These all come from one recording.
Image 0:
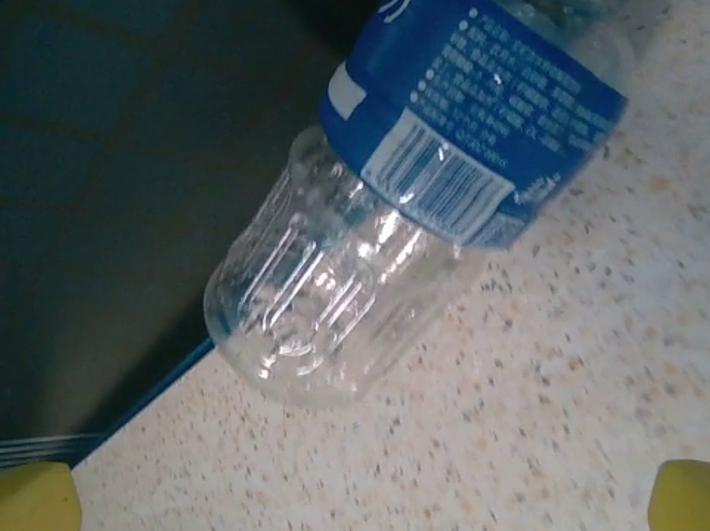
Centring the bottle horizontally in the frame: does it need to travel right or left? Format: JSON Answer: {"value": "left"}
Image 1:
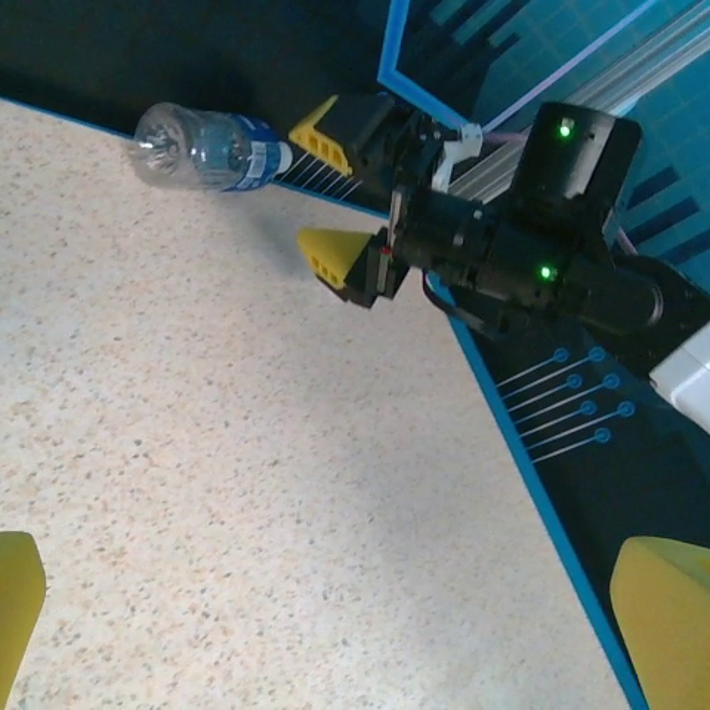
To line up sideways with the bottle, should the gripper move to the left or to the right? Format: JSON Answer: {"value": "left"}
